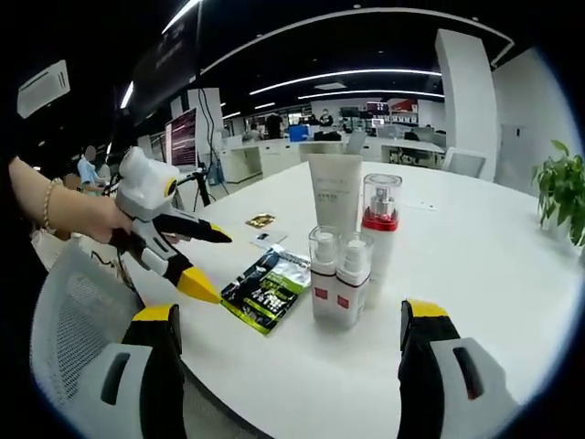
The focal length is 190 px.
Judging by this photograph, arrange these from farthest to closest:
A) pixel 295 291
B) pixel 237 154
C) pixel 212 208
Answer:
1. pixel 237 154
2. pixel 212 208
3. pixel 295 291

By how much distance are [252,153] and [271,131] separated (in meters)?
0.799

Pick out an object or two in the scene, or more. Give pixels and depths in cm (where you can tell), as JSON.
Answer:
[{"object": "red collar", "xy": [379, 224], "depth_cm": 17.5}, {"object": "small gold sachet", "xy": [260, 220], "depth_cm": 51.1}, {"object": "dark green sachet", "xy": [270, 288], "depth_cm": 28.2}, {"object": "grey mesh chair", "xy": [82, 311]}, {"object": "small blue-white sachet", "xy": [267, 240], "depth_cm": 42.2}, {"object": "tall white tube", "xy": [334, 192], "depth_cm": 20.2}]

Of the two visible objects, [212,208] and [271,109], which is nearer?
[212,208]

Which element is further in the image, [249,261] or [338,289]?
[249,261]

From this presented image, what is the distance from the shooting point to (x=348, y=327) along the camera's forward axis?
205mm

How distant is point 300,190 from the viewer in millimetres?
693

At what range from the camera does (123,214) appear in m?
0.171

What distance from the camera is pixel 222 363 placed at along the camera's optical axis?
175 millimetres

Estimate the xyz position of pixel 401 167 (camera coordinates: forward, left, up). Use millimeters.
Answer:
(870, -591, 277)

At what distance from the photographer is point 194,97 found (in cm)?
350.0

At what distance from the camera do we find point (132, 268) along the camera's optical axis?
35.8 cm

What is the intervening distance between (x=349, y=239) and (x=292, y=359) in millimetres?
150

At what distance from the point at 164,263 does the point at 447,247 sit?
0.468 m

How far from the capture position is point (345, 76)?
4.135m

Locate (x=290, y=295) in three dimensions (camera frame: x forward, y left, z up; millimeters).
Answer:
(266, -1, -109)

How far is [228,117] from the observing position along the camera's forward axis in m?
5.271

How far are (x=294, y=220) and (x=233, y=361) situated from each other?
0.359m
